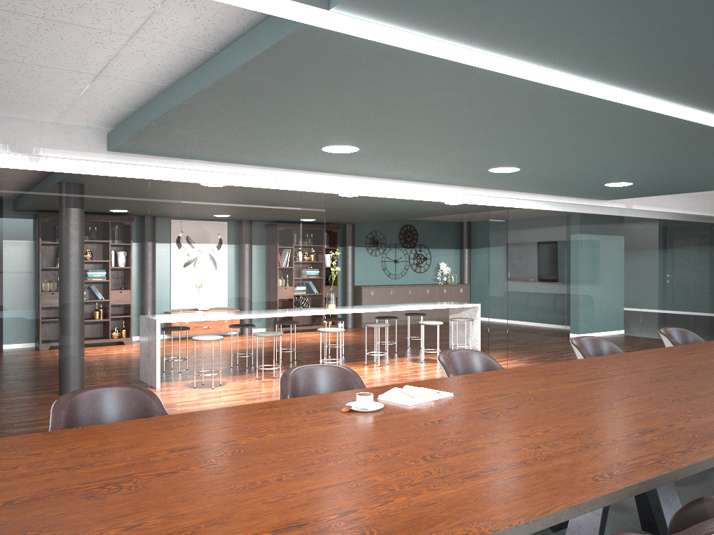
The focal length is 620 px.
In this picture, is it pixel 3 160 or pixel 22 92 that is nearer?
pixel 22 92

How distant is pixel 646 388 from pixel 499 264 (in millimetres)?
3893

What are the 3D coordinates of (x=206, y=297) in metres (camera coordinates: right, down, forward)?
(-1.16, 0.23, 4.79)

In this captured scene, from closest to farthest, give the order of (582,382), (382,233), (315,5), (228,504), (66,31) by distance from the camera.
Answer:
(228,504) → (315,5) → (66,31) → (582,382) → (382,233)

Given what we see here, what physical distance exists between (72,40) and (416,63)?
56.7 inches

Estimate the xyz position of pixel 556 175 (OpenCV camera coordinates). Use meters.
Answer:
(1.73, -0.80, 5.37)

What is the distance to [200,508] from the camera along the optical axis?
1.42 metres

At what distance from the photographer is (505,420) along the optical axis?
2.22 metres

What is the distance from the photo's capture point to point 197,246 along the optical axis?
4745 mm

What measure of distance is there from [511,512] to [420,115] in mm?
2265

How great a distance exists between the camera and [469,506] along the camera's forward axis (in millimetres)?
1428

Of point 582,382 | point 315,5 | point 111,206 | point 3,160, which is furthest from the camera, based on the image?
point 111,206

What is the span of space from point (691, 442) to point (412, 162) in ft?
10.3

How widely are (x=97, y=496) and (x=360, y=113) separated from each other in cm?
225

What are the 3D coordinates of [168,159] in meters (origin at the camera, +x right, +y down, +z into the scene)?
(-1.37, -0.79, 4.52)

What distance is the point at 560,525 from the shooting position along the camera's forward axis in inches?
115

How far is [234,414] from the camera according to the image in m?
2.30

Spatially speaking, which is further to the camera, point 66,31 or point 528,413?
point 66,31

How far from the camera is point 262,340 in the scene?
506cm

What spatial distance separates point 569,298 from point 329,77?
217 inches

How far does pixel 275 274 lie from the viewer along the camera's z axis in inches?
202

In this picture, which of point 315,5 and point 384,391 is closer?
point 315,5

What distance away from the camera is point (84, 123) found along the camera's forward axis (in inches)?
163
